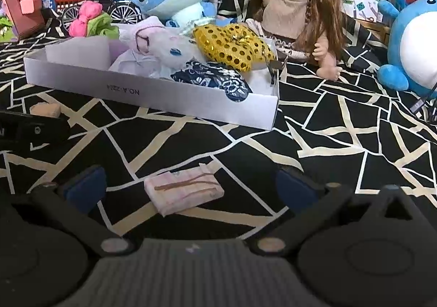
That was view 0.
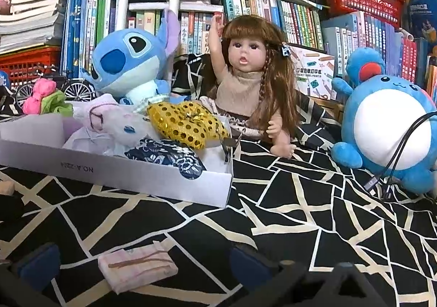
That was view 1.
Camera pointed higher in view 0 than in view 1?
no

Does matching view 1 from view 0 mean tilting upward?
yes

